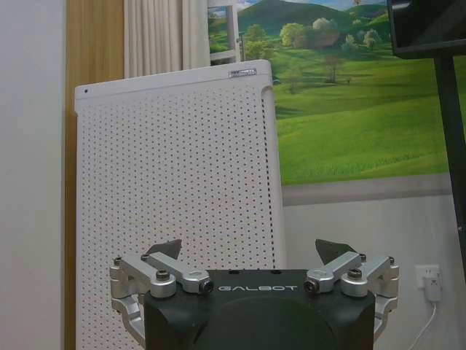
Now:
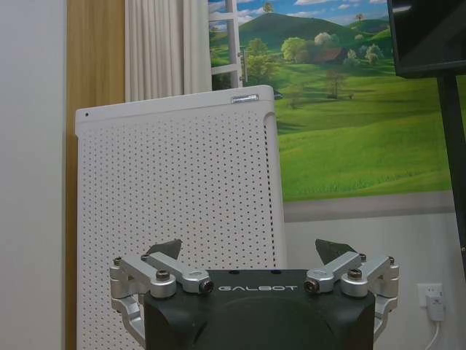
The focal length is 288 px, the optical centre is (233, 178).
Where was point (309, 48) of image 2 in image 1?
[308, 33]
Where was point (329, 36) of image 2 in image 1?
[327, 22]
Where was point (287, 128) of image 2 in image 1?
[285, 113]
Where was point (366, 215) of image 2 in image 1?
[364, 198]
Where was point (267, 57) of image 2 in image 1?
[266, 43]
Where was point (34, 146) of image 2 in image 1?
[34, 123]
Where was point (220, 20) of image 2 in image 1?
[220, 7]
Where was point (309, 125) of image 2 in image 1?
[308, 109]
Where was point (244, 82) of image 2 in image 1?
hidden
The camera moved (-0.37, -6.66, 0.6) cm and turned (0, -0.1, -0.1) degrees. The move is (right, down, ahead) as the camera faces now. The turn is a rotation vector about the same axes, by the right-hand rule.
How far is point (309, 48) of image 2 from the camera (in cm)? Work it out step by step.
In image 1: (308, 33)
Lens distortion: small
With the camera's turn undone = (308, 33) rotated by (0, 0.1, 0.1) degrees = (309, 33)
Parallax in y = 33 - 48 = -15 px
Pixels from centre = 33 - 178 = -145 px
Depth = (focal length · move down - pixels from centre · move ahead) / parallax = (288 · (-6.66) - (-145) · 0.6) / (-15) = (-1918.08 - (-87)) / (-15) = -1831.08 / (-15) = 122.1 cm
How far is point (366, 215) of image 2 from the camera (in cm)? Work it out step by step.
In image 1: (364, 198)
Lens distortion: small
With the camera's turn undone = (364, 198) rotated by (0, 0.1, 0.1) degrees = (365, 198)
Parallax in y = 198 - 215 = -17 px
Pixels from centre = 198 - 178 = 20 px
Depth = (focal length · move down - pixels from centre · move ahead) / parallax = (288 · (-6.66) - 20 · 0.6) / (-17) = (-1918.08 - 12) / (-17) = -1930.08 / (-17) = 113.5 cm
